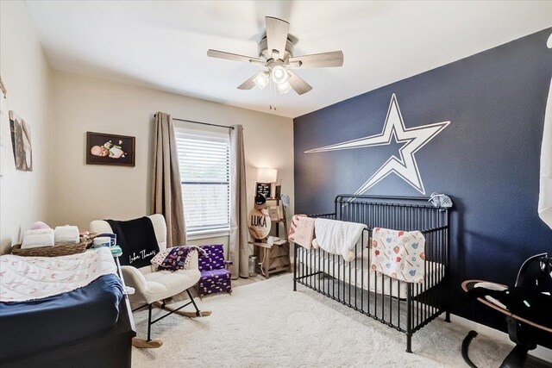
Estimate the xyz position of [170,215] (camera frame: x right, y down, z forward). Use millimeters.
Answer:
(-1283, 377, 2986)

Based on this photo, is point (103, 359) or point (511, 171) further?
point (511, 171)

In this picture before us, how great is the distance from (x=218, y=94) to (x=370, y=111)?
1.96m

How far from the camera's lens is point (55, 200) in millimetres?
2510

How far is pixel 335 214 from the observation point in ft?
11.5

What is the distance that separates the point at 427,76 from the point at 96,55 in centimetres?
325

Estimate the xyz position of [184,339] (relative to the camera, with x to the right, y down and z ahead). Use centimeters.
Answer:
(-77, 130, 205)

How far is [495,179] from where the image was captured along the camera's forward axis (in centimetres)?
211

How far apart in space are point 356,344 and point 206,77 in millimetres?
2941

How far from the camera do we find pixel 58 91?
99.2 inches

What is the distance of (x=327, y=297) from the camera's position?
9.25 ft

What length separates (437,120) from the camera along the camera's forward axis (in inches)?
98.0

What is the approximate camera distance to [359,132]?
3277 millimetres

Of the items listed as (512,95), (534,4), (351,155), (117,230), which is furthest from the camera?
(351,155)

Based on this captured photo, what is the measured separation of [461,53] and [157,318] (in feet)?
12.4

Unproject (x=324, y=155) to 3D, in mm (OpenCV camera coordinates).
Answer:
(746, -436, 3768)

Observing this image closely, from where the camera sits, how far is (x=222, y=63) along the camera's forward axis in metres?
2.38

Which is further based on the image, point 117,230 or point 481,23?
point 117,230

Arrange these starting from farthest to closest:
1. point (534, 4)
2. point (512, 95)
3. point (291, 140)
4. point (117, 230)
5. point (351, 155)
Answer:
1. point (291, 140)
2. point (351, 155)
3. point (117, 230)
4. point (512, 95)
5. point (534, 4)

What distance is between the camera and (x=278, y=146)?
4145 mm

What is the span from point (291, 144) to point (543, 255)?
3281 millimetres

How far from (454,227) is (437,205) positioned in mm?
252
